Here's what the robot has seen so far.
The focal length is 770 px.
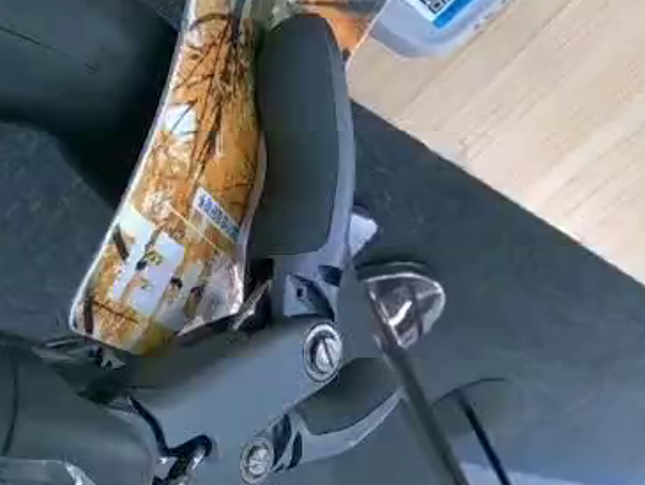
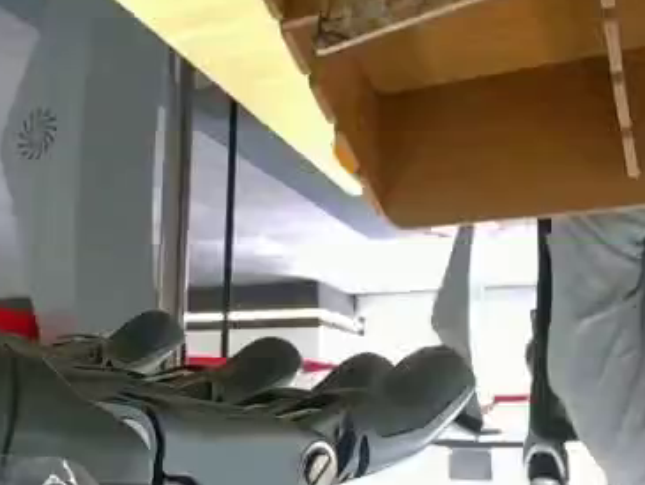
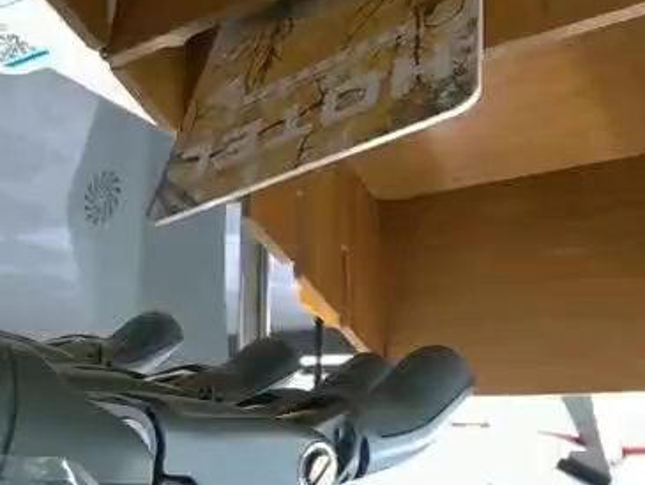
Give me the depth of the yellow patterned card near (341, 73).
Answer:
0.11 m.
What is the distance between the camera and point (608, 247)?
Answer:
0.21 m.
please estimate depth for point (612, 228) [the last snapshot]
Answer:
0.21 m.
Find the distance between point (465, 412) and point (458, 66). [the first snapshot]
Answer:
2.14 m.
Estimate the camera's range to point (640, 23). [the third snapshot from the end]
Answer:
0.22 m.
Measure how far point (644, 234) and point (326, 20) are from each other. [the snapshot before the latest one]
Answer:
0.75 m.
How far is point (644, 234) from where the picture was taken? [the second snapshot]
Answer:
0.86 m.
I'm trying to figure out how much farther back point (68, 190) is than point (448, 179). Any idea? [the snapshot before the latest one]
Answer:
0.91 m.
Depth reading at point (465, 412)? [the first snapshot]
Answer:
2.25 m.
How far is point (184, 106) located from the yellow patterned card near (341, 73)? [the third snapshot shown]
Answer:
0.07 m.
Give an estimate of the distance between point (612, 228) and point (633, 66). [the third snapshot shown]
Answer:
0.04 m.
